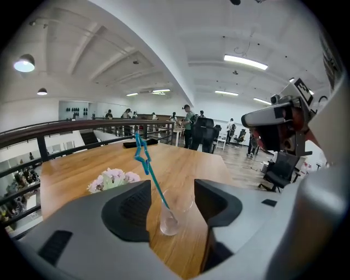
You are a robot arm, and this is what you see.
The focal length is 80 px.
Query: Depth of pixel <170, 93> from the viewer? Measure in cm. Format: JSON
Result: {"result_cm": 470}
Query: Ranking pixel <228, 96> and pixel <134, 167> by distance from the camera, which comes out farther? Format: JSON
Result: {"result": "pixel <228, 96>"}
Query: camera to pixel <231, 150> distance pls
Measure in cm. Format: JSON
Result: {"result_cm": 335}
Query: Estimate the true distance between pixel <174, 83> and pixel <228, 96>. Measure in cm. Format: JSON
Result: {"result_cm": 385}
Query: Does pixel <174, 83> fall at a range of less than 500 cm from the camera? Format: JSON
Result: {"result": true}
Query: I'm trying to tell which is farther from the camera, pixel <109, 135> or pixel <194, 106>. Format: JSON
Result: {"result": "pixel <194, 106>"}
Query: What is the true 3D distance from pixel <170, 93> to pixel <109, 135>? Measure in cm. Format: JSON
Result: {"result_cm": 414}
